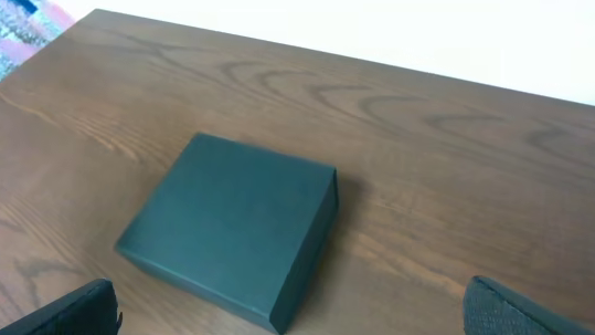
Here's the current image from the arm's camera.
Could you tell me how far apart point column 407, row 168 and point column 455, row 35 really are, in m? 0.215 meters.
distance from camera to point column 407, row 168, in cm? 50.3 centimeters.
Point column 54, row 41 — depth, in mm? 880 millimeters.
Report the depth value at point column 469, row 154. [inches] 19.8 inches.
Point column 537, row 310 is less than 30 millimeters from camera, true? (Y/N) N.
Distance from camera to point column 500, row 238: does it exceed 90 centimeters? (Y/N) N.
